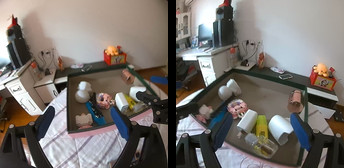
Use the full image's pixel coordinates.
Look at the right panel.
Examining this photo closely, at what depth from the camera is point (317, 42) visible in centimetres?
83.5

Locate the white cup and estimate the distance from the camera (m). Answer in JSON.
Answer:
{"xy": [280, 127], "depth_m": 0.147}

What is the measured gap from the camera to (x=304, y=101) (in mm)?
216

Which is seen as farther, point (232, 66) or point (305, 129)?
point (232, 66)

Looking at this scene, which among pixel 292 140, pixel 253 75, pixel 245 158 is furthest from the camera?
pixel 253 75

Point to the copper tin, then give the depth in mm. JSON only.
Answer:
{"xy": [296, 101], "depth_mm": 215}

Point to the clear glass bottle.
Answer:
(263, 145)

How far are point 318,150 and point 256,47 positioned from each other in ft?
4.074

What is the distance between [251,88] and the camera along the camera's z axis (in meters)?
0.316

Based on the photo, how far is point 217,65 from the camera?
3.093 ft

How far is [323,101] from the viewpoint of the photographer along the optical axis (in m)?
0.830

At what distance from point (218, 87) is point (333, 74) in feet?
4.393

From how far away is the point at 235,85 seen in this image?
0.252 meters

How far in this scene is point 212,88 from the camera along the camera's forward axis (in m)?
0.249

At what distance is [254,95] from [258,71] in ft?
2.866

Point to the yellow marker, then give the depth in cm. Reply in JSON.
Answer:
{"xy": [261, 125], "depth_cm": 17.8}

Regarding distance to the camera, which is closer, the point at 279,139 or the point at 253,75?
the point at 279,139

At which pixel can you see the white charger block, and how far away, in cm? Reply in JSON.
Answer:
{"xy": [247, 122], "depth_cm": 16.3}

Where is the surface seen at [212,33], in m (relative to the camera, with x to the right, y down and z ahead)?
(-0.600, -0.645, 0.874)

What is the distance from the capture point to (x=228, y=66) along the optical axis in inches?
44.54

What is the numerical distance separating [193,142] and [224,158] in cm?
12.4

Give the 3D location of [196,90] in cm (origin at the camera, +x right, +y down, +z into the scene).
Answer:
(-120.0, 10.6, 135.0)
